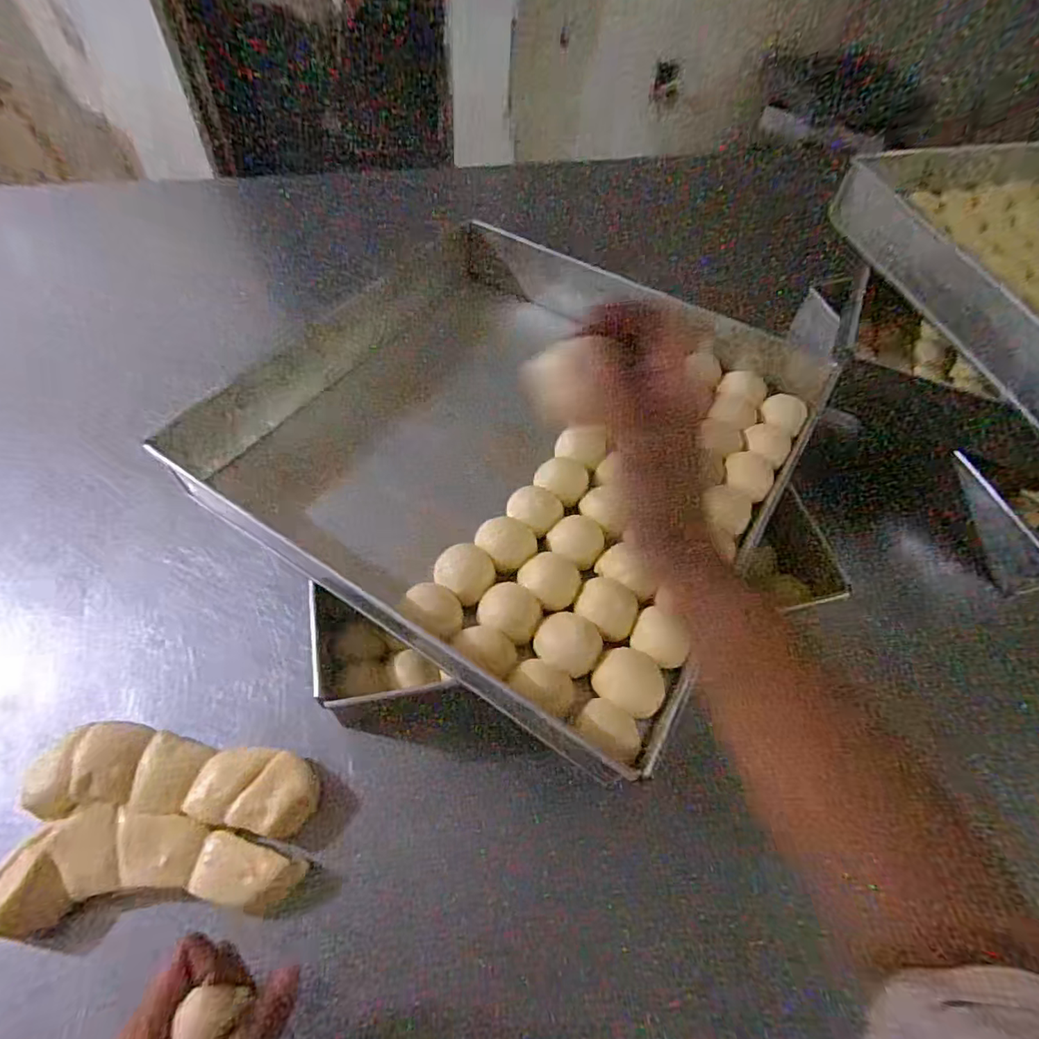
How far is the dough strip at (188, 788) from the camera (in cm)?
37.5
